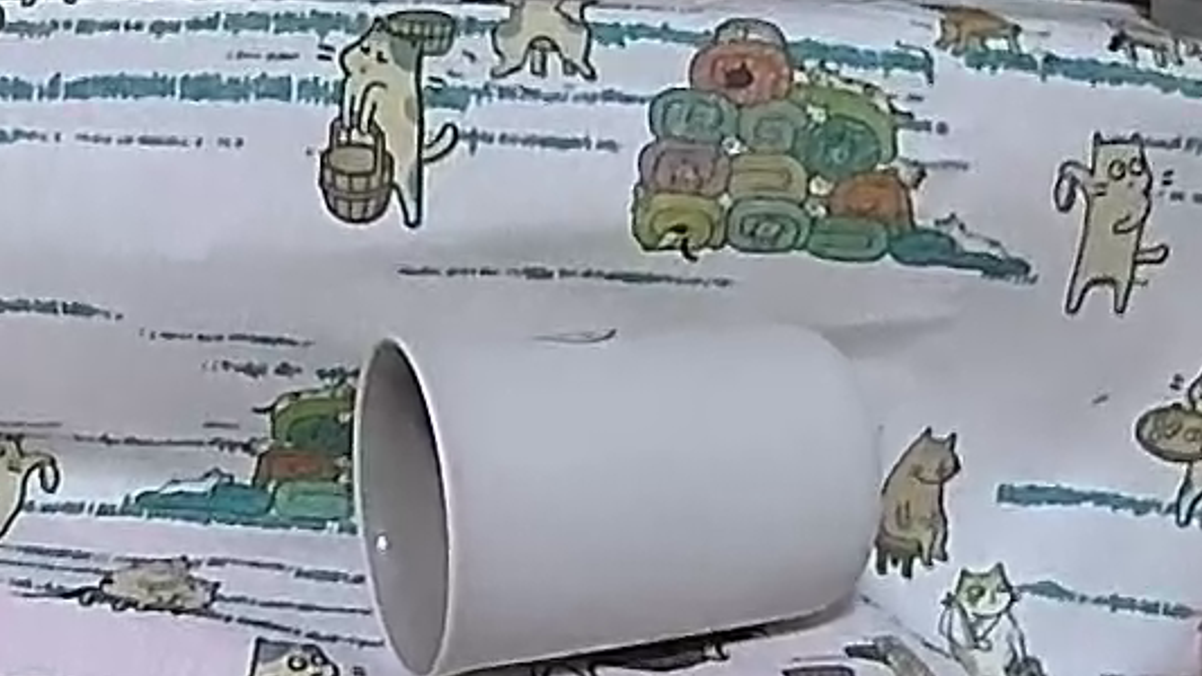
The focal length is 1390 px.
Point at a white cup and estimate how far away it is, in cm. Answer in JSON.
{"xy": [630, 487], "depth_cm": 29.5}
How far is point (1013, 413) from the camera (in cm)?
37.2
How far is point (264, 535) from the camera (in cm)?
38.3
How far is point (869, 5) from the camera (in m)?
0.355
